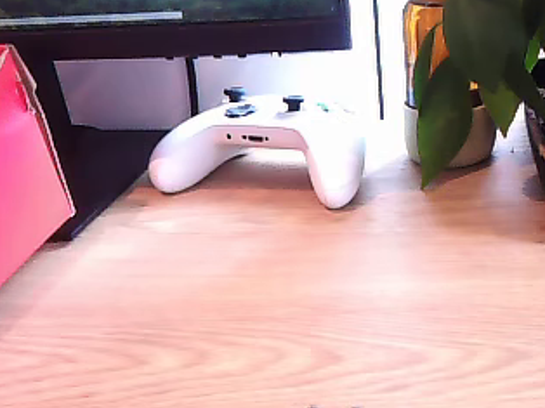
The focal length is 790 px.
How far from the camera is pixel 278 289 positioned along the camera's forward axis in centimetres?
43.1

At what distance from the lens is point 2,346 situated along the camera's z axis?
418mm

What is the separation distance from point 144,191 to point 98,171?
47mm

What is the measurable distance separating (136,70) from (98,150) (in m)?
0.072

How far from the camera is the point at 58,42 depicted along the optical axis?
1.628 ft

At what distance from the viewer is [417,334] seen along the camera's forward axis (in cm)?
37.7

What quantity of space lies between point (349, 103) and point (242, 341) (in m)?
0.278

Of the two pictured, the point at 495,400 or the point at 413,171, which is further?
the point at 413,171

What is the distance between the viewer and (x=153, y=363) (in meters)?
0.385

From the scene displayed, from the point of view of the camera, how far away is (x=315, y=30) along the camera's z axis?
0.453 metres

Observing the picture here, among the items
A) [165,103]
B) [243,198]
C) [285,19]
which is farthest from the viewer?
[165,103]

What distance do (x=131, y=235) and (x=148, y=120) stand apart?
0.577ft

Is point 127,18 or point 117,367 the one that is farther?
point 127,18

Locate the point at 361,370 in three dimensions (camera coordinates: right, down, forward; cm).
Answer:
(4.1, 7.7, 35.7)

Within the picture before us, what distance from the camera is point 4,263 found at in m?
0.457

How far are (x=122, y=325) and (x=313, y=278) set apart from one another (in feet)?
0.346

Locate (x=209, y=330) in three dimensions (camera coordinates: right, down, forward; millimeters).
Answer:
(-32, 65, 403)

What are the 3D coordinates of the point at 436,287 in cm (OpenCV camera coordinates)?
(8.7, 4.4, 41.1)

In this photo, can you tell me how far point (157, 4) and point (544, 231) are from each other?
0.850 feet

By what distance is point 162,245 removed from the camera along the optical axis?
0.496 metres

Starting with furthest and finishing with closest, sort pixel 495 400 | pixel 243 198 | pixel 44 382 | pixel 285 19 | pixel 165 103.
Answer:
pixel 165 103
pixel 243 198
pixel 285 19
pixel 44 382
pixel 495 400

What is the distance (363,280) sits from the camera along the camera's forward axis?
16.79 inches
